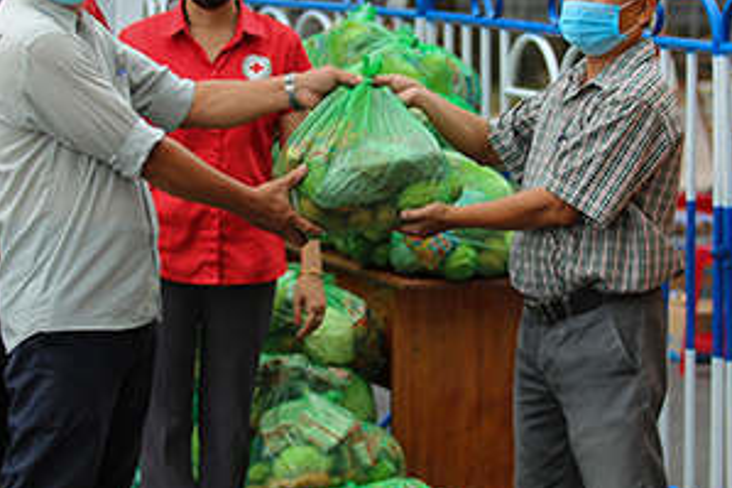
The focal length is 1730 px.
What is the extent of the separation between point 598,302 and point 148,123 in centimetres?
119

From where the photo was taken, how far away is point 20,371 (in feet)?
13.8

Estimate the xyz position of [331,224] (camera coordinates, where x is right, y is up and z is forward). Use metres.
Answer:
(-0.09, 0.05, 4.42)

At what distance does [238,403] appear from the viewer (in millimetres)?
5016

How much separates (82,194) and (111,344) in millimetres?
371

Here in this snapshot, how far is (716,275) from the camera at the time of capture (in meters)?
5.20

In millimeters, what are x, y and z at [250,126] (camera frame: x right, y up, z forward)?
(-333, 341, 5001)

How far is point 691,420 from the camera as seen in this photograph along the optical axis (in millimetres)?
5519

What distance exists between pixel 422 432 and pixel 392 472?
0.25 metres

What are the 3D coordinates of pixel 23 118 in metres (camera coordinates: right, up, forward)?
(-0.81, 0.29, 4.08)

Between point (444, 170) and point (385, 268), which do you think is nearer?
point (444, 170)

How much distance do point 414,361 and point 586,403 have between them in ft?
3.50

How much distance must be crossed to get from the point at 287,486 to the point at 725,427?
1370 millimetres

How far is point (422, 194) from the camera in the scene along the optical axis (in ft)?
14.6

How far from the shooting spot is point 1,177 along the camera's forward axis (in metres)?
4.17

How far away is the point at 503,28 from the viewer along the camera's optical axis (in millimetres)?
6564

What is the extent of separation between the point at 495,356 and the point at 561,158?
1.22 m

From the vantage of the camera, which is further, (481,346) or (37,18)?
(481,346)

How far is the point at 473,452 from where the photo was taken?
17.3 feet

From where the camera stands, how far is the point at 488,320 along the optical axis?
17.2 ft

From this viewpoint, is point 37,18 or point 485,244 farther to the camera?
point 485,244
